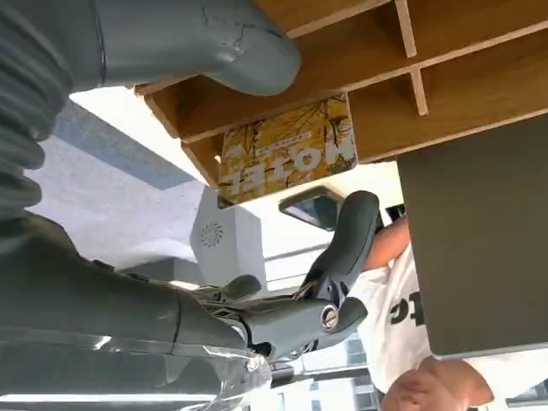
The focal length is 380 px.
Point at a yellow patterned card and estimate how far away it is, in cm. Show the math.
Position in the image: (291, 148)
Edge pixels: (220, 169), (353, 129)
Apparent span = √((353 − 220)² + (169 − 129)²) = 139 px
True span ≈ 5.5 cm
Distance = focal length × true span / apparent span = 380 × 5.5 / 139 = 15.0 cm
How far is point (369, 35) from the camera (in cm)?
14.7
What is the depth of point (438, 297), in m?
0.225
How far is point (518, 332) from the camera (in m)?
0.193
